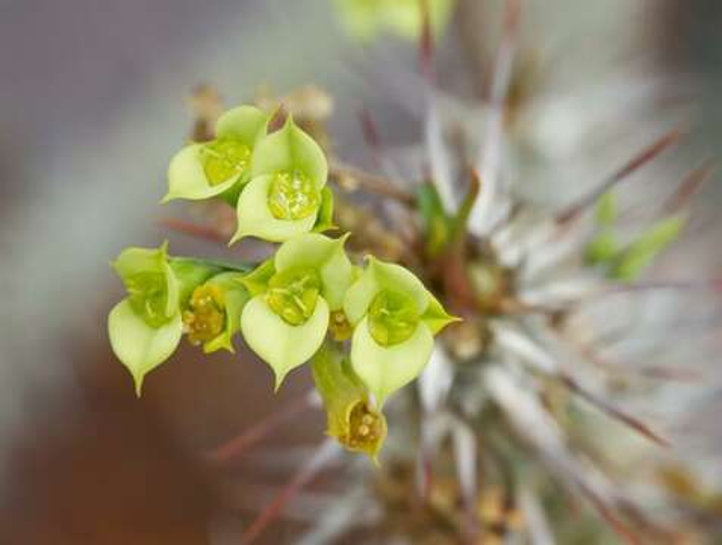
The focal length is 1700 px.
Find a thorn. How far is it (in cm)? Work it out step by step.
Pixel: (619, 176)
Edge pixels: (557, 223), (680, 130)
Size in pixels = sqrt((680 - 557)^2 + (223 - 130)^2) = 154 px
Actual size ≈ 1.6 cm
Distance = focal length * actual size / size in pixels = 1700 * 1.6 / 154 = 17.7 cm
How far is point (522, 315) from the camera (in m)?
0.19
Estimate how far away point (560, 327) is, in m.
0.20
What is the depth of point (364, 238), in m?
0.18
